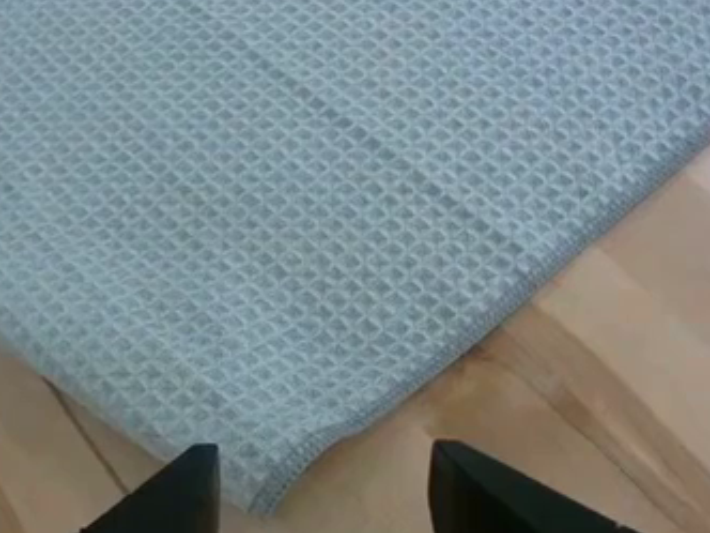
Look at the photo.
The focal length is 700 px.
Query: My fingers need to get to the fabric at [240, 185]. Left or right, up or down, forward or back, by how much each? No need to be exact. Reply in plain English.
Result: To bring the fingertips to the fabric, the gripper must move 0.02 m to the left, 0.03 m up and 0.17 m forward.
